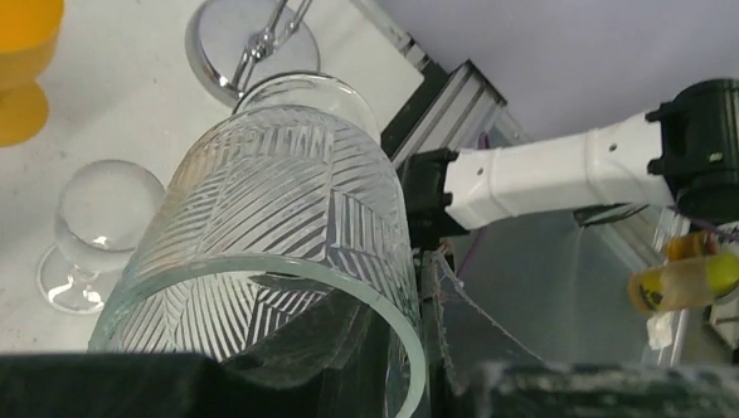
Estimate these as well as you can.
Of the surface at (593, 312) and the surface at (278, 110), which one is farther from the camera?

Probably the surface at (593, 312).

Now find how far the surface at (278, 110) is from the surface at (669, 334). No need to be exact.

roughly 35 inches

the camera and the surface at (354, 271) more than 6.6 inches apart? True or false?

False.

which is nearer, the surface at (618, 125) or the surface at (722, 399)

It looks like the surface at (722, 399) is nearer.

